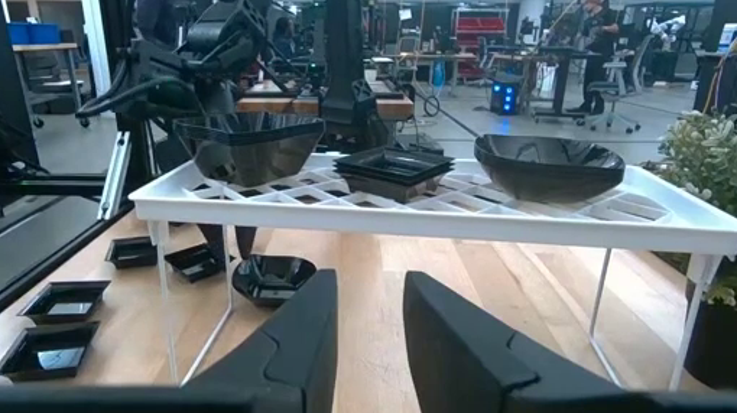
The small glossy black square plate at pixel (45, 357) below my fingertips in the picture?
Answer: Yep.
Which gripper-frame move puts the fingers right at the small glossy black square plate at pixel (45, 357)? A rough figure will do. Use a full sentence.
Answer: The small glossy black square plate at pixel (45, 357) is 24 cm left, 17 cm down and 21 cm forward.
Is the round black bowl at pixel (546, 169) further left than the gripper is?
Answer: Nope.
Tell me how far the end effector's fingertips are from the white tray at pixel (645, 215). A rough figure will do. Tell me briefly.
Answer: approx 25 cm
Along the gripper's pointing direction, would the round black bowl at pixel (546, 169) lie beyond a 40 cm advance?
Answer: Nope.
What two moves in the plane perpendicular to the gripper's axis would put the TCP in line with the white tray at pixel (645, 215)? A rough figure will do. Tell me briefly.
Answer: Move 18 cm right and 4 cm down.
